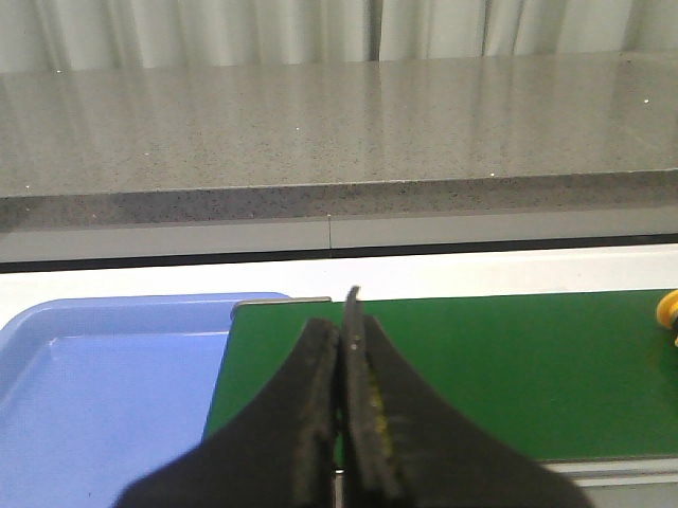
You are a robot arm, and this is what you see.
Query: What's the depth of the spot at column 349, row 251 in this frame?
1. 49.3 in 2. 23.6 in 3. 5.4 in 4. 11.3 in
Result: 2
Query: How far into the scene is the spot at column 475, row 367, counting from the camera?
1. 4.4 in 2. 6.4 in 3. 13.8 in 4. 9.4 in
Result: 3
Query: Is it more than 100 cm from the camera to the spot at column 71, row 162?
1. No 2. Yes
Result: 1
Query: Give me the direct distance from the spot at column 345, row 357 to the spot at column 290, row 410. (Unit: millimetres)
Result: 26 mm
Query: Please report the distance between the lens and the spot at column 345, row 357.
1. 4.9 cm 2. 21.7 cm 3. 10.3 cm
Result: 3
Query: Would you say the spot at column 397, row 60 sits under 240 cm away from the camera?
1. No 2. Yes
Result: 2
